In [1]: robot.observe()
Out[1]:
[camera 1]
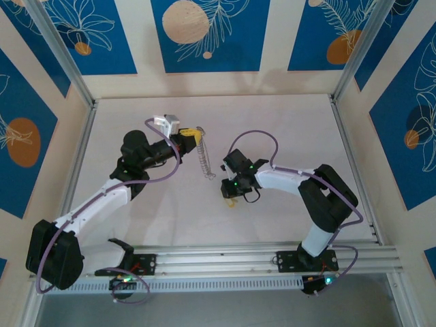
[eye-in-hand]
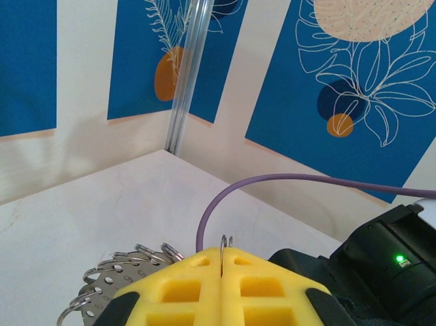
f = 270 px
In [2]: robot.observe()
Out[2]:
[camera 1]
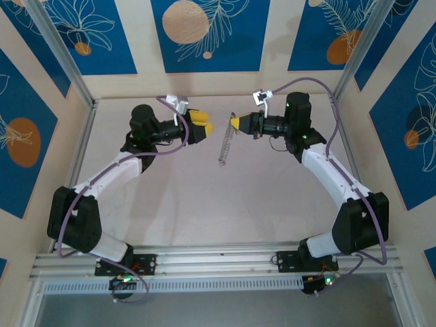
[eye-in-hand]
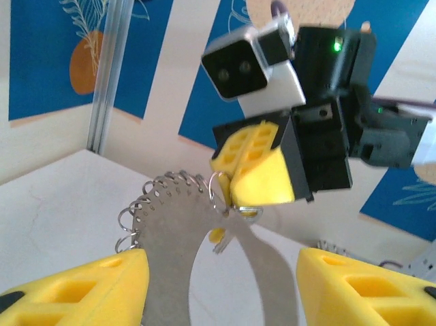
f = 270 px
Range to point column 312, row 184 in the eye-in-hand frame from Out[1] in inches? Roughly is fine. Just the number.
29
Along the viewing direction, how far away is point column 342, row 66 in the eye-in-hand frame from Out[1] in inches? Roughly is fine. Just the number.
25
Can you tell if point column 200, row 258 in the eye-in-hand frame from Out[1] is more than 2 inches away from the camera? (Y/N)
Y.
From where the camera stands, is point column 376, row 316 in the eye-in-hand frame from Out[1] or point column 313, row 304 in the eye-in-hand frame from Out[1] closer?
point column 313, row 304 in the eye-in-hand frame from Out[1]
